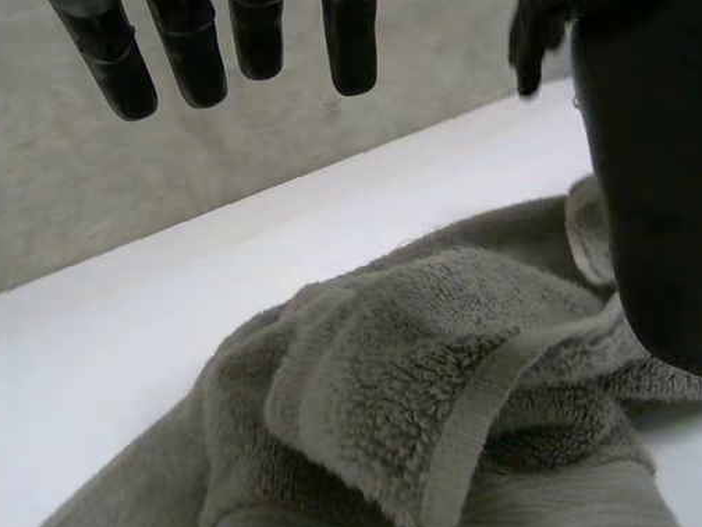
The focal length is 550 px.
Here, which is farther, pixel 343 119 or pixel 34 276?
pixel 343 119

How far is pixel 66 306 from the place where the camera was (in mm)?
531

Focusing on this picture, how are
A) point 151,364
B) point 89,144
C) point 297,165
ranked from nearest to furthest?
point 151,364 → point 89,144 → point 297,165

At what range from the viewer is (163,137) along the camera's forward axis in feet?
2.15

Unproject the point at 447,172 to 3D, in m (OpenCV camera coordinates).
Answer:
(0.107, -0.101, 0.602)

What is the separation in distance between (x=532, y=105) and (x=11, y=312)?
71.3 centimetres

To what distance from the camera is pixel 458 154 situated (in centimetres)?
65.5

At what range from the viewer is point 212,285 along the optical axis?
0.48 metres

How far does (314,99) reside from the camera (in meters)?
0.73

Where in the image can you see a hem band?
[467,431]

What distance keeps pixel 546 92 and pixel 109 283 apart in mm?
690

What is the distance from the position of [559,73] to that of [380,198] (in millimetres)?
554

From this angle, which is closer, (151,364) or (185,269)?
(151,364)

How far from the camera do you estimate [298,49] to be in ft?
2.32

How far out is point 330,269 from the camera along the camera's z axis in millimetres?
443

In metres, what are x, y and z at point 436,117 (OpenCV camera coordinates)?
(0.133, -0.225, 0.836)

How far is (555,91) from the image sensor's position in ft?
2.77

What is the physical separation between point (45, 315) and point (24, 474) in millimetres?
241
